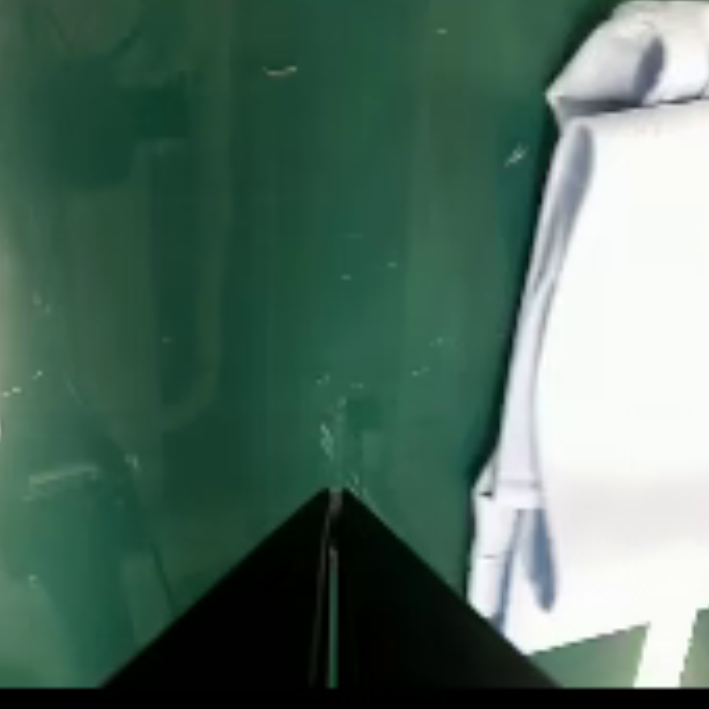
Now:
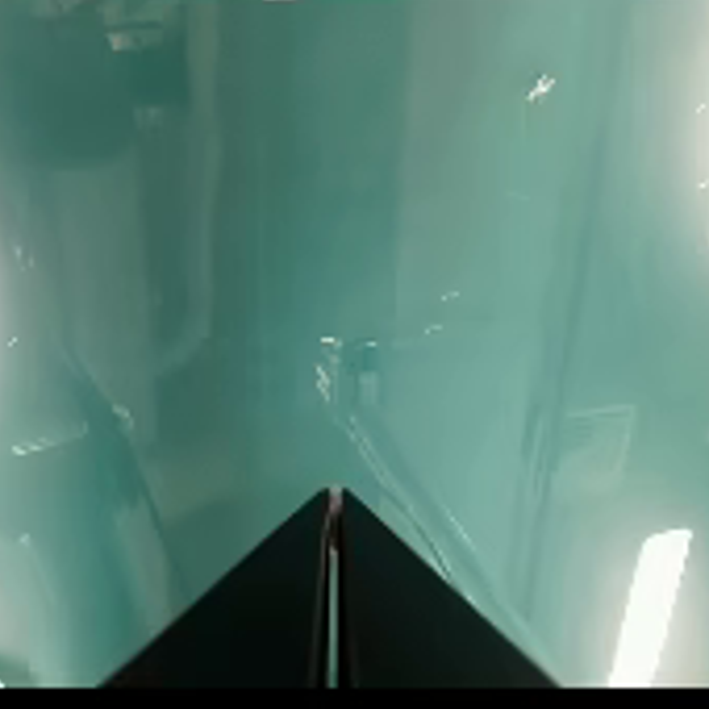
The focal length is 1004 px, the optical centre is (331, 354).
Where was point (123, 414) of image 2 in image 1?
[132, 463]
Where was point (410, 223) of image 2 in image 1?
[413, 286]
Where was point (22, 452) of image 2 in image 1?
[31, 497]
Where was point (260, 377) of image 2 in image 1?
[265, 430]
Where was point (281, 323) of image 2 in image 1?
[287, 378]
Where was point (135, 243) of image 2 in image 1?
[151, 296]
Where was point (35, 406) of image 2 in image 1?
[48, 450]
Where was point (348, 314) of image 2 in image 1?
[351, 372]
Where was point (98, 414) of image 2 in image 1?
[108, 461]
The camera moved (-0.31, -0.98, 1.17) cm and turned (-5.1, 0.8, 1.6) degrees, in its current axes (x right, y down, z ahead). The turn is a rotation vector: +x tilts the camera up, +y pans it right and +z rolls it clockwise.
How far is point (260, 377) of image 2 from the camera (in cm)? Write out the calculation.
Match in image 1: (265, 430)
Lens distortion: small
With the camera's turn undone = (265, 430) rotated by (5.1, -0.8, -1.6) degrees = (252, 343)
Parallax in y = 343 - 377 = -34 px
Pixels from centre = 343 - 354 = -11 px
Depth = (focal length × move down - pixels from centre × move ahead) / parallax = (1004 × (-0.98) - (-11) × 1.17) / (-34) = (-983.92 - (-12.87)) / (-34) = -971.05 / (-34) = 28.6 cm
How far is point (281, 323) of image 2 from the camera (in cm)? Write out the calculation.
Match in image 1: (287, 378)
Lens distortion: small
With the camera's turn undone = (287, 378) rotated by (5.1, -0.8, -1.6) degrees = (272, 290)
Parallax in y = 290 - 323 = -33 px
Pixels from centre = 290 - 354 = -64 px
Depth = (focal length × move down - pixels from centre × move ahead) / parallax = (1004 × (-0.98) - (-64) × 1.17) / (-33) = (-983.92 - (-74.88)) / (-33) = -909.04 / (-33) = 27.5 cm
